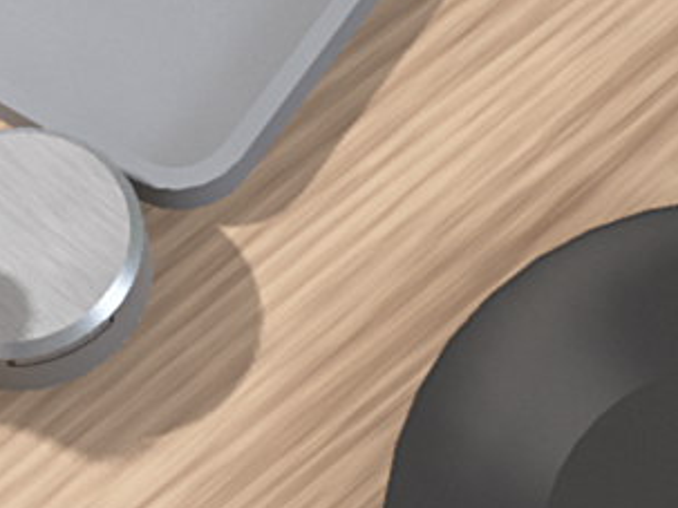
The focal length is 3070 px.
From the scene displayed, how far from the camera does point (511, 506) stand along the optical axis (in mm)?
995

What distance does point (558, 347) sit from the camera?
3.321 feet

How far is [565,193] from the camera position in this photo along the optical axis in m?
1.051

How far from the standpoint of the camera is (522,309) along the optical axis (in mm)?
1010
